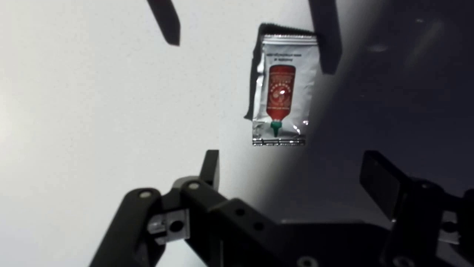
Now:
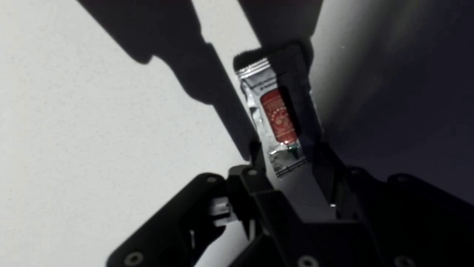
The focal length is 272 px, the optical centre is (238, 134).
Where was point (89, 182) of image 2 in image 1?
[125, 138]
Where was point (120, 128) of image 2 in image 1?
[150, 95]
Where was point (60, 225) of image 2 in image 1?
[103, 172]
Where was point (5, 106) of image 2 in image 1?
[67, 71]
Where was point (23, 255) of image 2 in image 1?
[76, 193]
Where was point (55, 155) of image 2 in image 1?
[101, 113]
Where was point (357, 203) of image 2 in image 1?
on the gripper
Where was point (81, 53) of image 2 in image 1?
[122, 31]
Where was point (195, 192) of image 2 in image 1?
on the gripper
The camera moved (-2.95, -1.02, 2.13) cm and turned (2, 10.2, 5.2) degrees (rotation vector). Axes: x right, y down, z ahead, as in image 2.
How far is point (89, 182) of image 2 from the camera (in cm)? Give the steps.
Same point in image 1: (125, 138)
Lens distortion: small
With the camera's turn undone = (125, 138) rotated by (-2, -10.2, -5.2) degrees = (64, 162)
Parallax in x = 64 − 89 = -25 px
Pixels from centre = 64 − 238 = -174 px
Depth = (focal length × move right − pixels from centre × move ahead) ÷ parallax = (272 × (-2.95) − (-174) × 2.13) ÷ (-25) = (-802.4 − (-370.62)) ÷ (-25) = -431.78 ÷ (-25) = 17.3 cm
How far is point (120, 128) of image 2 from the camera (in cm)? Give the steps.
Same point in image 1: (150, 95)
Lens distortion: small
With the camera's turn undone = (150, 95) rotated by (-2, -10.2, -5.2) degrees = (90, 113)
Parallax in x = 90 − 120 = -30 px
Pixels from centre = 90 − 238 = -148 px
Depth = (focal length × move right − pixels from centre × move ahead) ÷ parallax = (272 × (-2.95) − (-148) × 2.13) ÷ (-30) = (-802.4 − (-315.24)) ÷ (-30) = -487.16 ÷ (-30) = 16.2 cm
